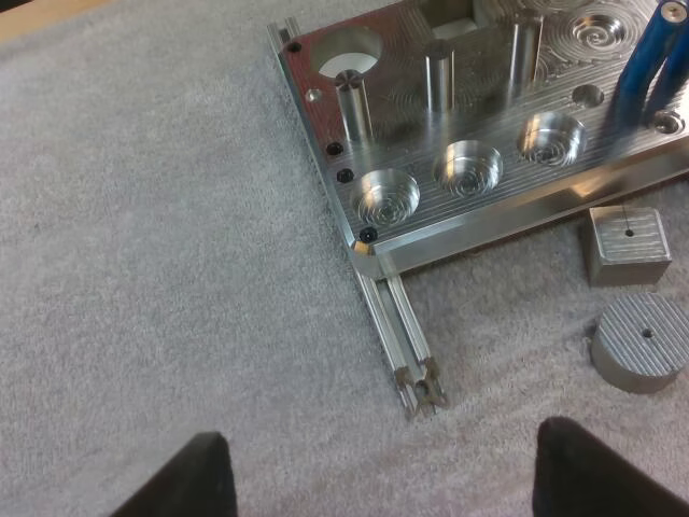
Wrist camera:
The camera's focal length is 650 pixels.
> What depth does the camera see the surface at (67,101) at?
54.1 cm
> What depth does the camera see the surface at (156,24) at?
57.2 cm
> What depth does the camera see the surface at (207,325) at?
42.5 cm
> What depth does the camera see the surface at (477,217) at?
37.7 cm
